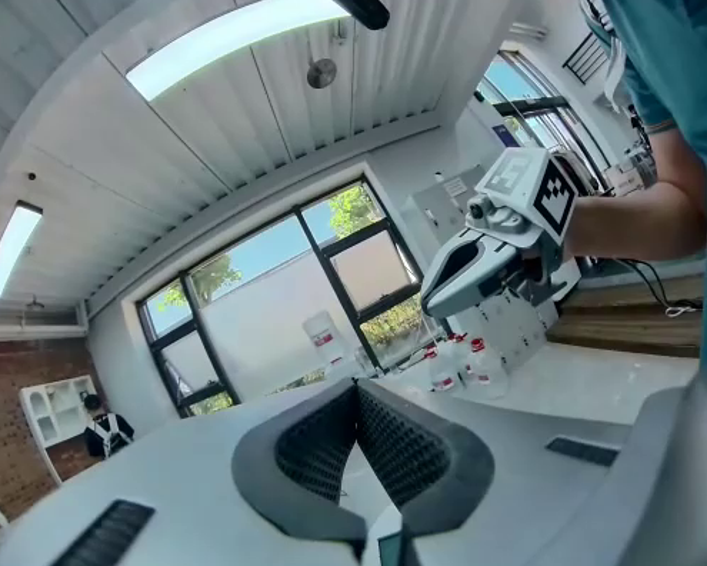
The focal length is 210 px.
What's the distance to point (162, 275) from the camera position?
237 centimeters
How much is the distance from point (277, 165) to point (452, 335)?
287 centimeters
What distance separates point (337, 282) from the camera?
270 centimeters
